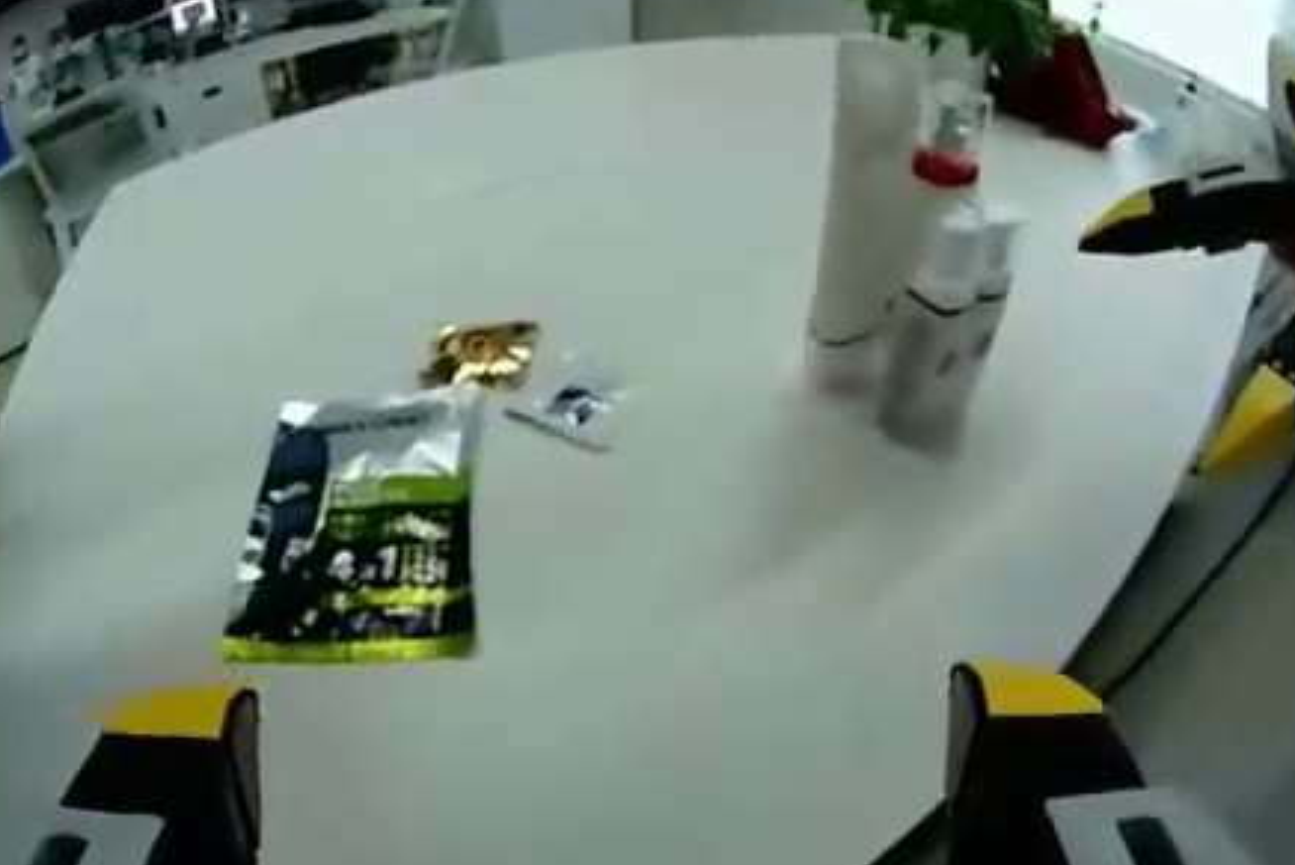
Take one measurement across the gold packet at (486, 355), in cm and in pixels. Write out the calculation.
Real span: about 6.5 cm
Opposite edges: (429, 355), (533, 355)
Span in pixels = 533 - 429 = 104 px
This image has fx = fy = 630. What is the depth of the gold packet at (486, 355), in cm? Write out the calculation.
Depth = focal length * real span / span in pixels = 630 * 6.5 / 104 = 39.4 cm
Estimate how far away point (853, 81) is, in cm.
22.6
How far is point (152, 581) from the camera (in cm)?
25.2
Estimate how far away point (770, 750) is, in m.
0.19
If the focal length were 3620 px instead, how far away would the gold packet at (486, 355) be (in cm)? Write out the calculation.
Depth = focal length * real span / span in pixels = 3620 * 6.5 / 104 = 226.2 cm
